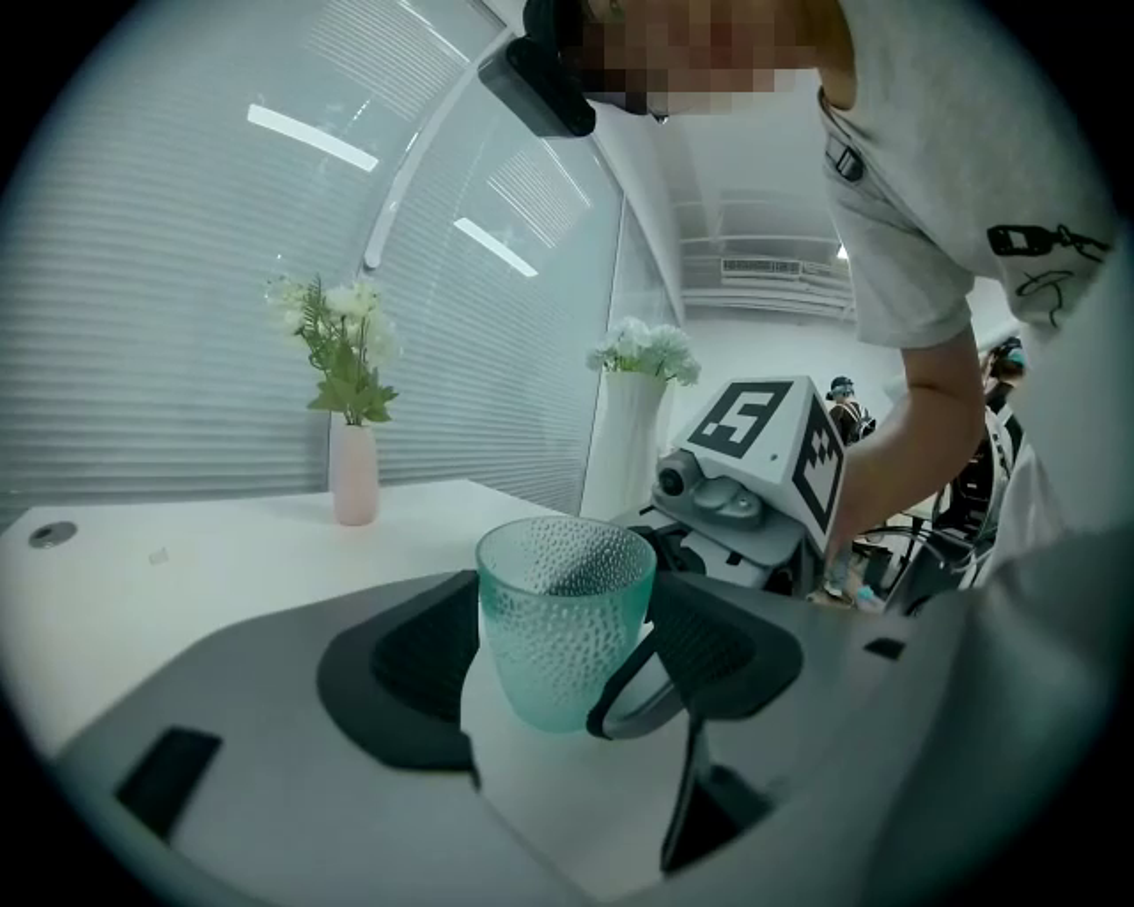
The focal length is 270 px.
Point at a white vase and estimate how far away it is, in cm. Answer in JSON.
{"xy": [624, 461], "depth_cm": 30.0}
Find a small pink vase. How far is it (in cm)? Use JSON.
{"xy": [357, 452], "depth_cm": 27.6}
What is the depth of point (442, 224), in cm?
49.3
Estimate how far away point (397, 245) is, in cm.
42.8
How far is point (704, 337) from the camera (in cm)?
308.1
